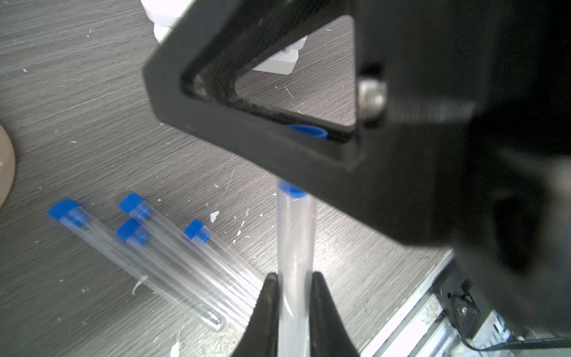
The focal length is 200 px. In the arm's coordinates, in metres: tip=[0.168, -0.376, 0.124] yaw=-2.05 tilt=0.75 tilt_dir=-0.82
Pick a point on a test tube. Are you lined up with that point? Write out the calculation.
Test tube: pixel (66, 211)
Spot straight below the gripper: (288, 286)
Offset right in the picture ≈ -0.149 m
Offset up in the picture ≈ 0.037 m
Picture right, in the arm's axes = (cos(yaw), sin(yaw)) = (cos(-2.05), sin(-2.05)) = (-0.461, -0.887)
Picture up, in the arm's axes = (-sin(yaw), cos(yaw)) = (0.887, -0.461)
Move = offset right × picture right + offset up × picture up = -0.149 × (-0.461, -0.887) + 0.037 × (0.887, -0.461) = (0.102, 0.115) m
New position = tip + move = (0.168, -0.376) + (0.102, 0.115) = (0.270, -0.261) m
Length of the move = √(0.102² + 0.115²) = 0.154 m
Lined up (within 0.02 m)? 0.154 ≥ 0.02, so no
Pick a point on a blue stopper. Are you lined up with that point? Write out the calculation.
Blue stopper: pixel (193, 231)
Spot straight below the gripper: (288, 286)
Offset right in the picture ≈ -0.058 m
Offset up in the picture ≈ 0.022 m
Picture right, in the arm's axes = (cos(yaw), sin(yaw)) = (cos(-2.05), sin(-2.05)) = (-0.461, -0.887)
Picture up, in the arm's axes = (-sin(yaw), cos(yaw)) = (0.887, -0.461)
Move = offset right × picture right + offset up × picture up = -0.058 × (-0.461, -0.887) + 0.022 × (0.887, -0.461) = (0.046, 0.041) m
New position = tip + move = (0.168, -0.376) + (0.046, 0.041) = (0.214, -0.335) m
Length of the move = √(0.046² + 0.041²) = 0.062 m
Lined up (within 0.02 m)? 0.062 ≥ 0.02, so no
